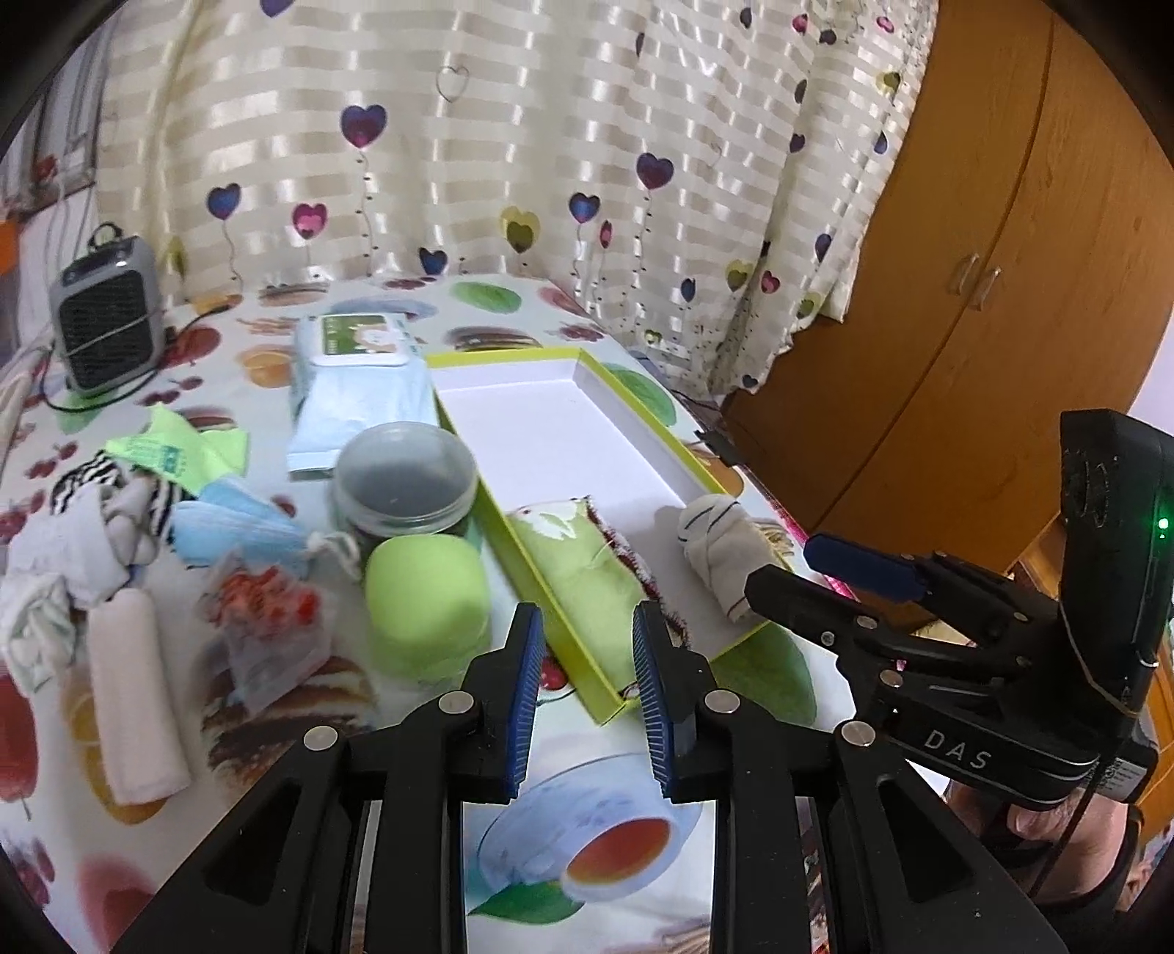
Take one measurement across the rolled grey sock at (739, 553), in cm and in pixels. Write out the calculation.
Actual size ≈ 4.5 cm
Endpoints: (702, 580), (764, 536)
Apparent size = √((764 − 702)² + (580 − 536)²) = 76 px
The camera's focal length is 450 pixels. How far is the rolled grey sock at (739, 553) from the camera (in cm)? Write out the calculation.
Distance from the camera = focal length × actual size ÷ apparent size = 450 × 4.5 ÷ 76 = 26.6 cm
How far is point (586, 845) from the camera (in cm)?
15.4
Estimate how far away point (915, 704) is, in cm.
8.1
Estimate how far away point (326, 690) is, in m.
0.17
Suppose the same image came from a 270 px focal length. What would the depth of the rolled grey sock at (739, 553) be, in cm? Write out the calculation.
Distance from the camera = focal length × actual size ÷ apparent size = 270 × 4.5 ÷ 76 = 16.0 cm
